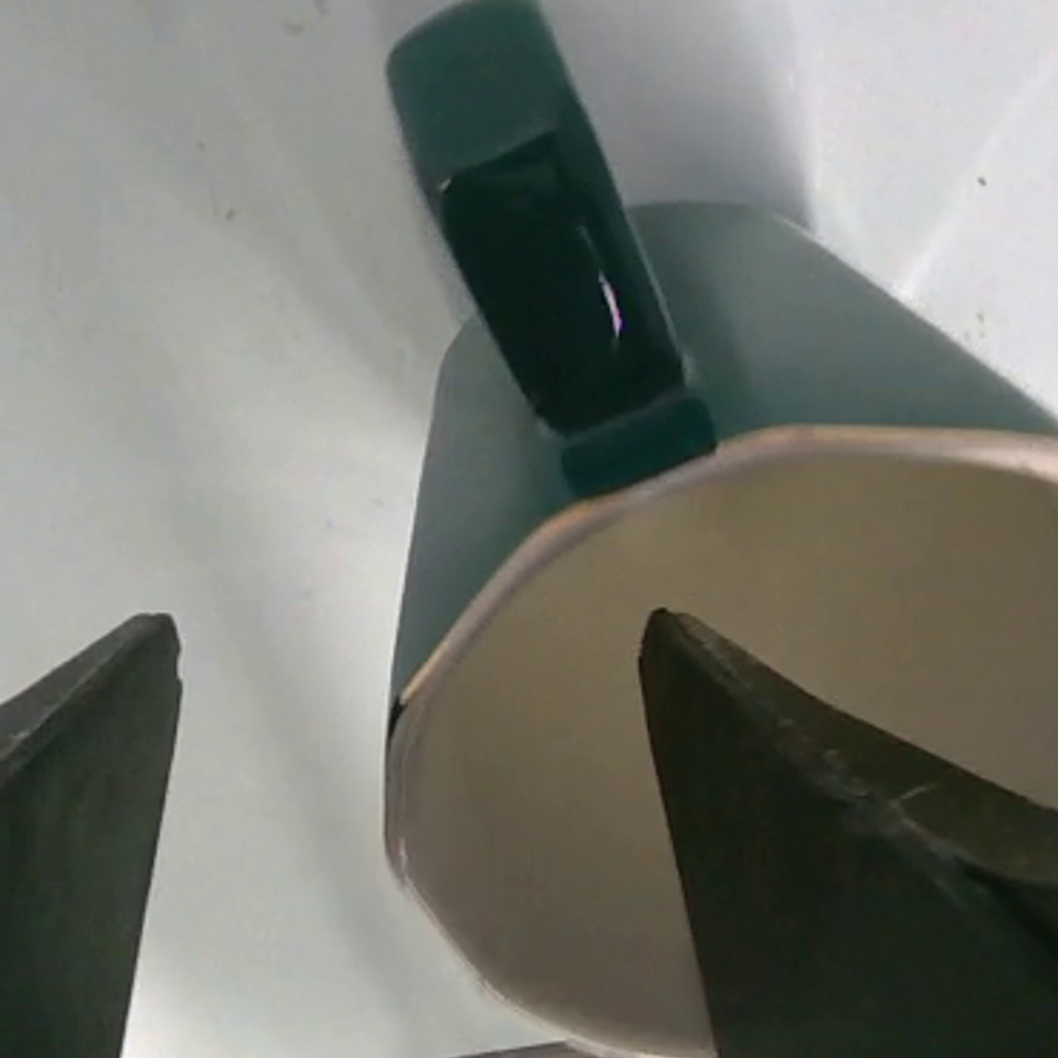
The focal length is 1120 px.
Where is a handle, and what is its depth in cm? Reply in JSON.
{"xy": [514, 181], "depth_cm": 9.3}
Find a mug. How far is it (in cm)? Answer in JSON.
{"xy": [694, 417], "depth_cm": 9.8}
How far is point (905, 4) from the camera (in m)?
0.175
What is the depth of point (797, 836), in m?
0.091
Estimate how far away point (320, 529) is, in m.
0.226
